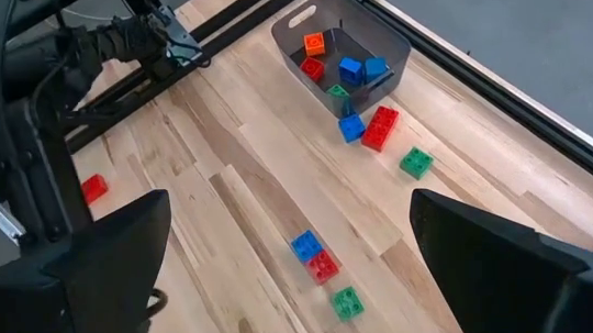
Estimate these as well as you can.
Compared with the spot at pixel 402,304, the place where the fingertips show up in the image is higher.
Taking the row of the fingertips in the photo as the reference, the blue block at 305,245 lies below it.
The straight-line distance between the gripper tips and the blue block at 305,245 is 39.0 cm.
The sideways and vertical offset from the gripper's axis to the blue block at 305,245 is 5.0 cm to the right and 24.1 cm down.
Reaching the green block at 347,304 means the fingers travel 9.5 cm to the right, 28.0 cm down and 23.9 cm forward.
